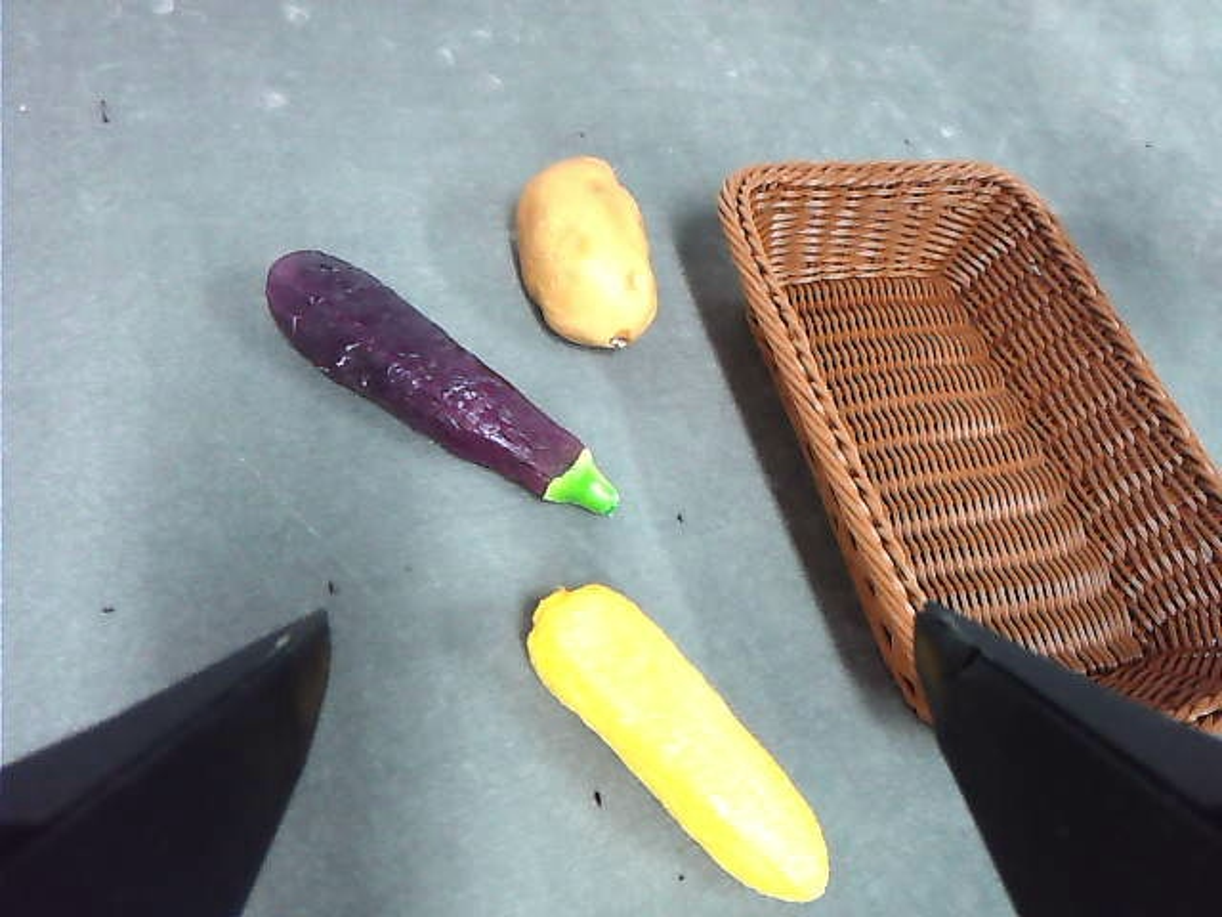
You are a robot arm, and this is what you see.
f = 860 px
<question>Which side of centre, right or left, is the only one the part of the basket located at <1012, 472> is absent from?
1: right
2: left</question>
<answer>2</answer>
<question>With x set to the tan potato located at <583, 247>'s center column, would img[:, :x] contain the eggplant's center?
1: yes
2: no</question>
<answer>1</answer>
<question>If this shot were printed on clear film and looked at from the back, would the eggplant appear on the left or right of the tan potato?
1: left
2: right</question>
<answer>2</answer>
<question>In a horizontally flipped print of this photo, which half, left or right, should you tell a friend to check for the part of the basket located at <1012, 472>?
1: right
2: left</question>
<answer>2</answer>
